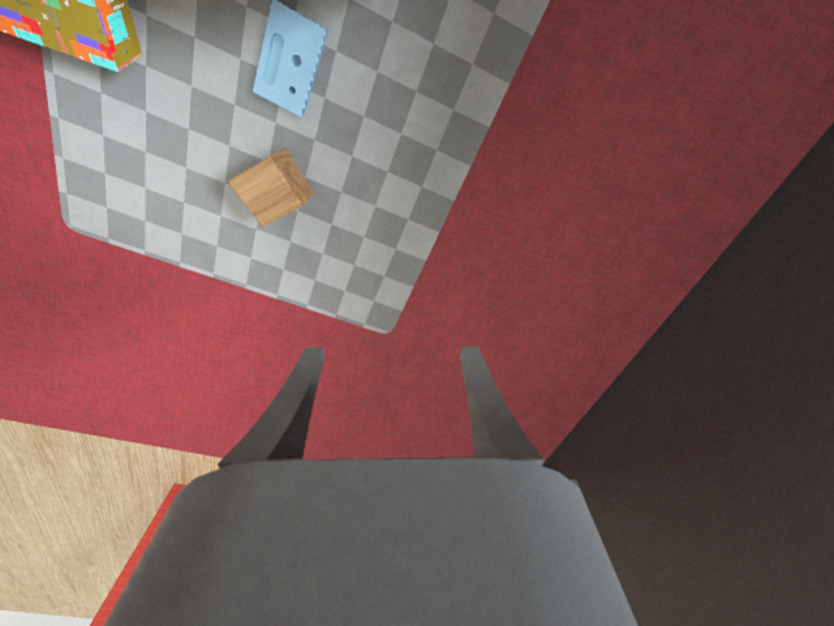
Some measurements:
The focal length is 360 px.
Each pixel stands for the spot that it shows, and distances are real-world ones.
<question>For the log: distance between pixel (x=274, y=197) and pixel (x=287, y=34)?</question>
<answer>Approximately 13.2 cm.</answer>
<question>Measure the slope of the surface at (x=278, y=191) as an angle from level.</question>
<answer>Approximately 0 deg.</answer>
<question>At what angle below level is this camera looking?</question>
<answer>Approximately 57 deg.</answer>
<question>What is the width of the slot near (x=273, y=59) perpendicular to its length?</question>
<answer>Approximately 1.0 cm.</answer>
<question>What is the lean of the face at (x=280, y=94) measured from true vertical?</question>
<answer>Approximately 90 deg.</answer>
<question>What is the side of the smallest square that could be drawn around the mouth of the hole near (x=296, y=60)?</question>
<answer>Approximately 0.9 cm.</answer>
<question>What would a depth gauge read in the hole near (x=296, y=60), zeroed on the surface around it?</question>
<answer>Approximately 0.7 cm.</answer>
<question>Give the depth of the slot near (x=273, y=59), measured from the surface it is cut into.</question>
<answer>Approximately 0.5 cm.</answer>
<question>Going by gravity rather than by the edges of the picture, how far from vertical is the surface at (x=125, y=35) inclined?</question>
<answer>Approximately 0 deg.</answer>
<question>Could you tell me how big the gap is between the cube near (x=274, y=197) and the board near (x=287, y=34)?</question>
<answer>Approximately 3.4 cm.</answer>
